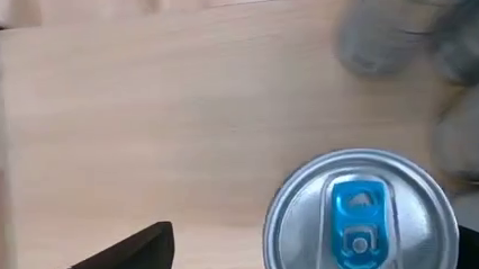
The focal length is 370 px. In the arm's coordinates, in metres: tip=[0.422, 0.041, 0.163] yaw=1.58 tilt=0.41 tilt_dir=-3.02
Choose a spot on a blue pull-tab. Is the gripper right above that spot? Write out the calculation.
Blue pull-tab: pixel (360, 238)
Going straight down, the gripper lands at: (316, 236)
Error right in the picture ≈ 0.011 m
Error up in the picture ≈ 0.002 m
Picture right, in the arm's axes = (cos(yaw), sin(yaw)) = (cos(1.58), sin(1.58)) = (-0.009, 1.000)
Picture up, in the arm's axes = (-sin(yaw), cos(yaw)) = (-1.000, -0.009)
Move = error right × picture right + error up × picture up = 0.011 × (-0.009, 1.000) + 0.002 × (-1.000, -0.009) = (-0.002, 0.011) m
Target = tip + move = (0.422, 0.041) + (-0.002, 0.011) = (0.420, 0.052) m
Length of the move = √((-0.002)² + 0.011²) = 0.011 m
Lined up (within 0.02 m)? 0.011 < 0.02, so yes
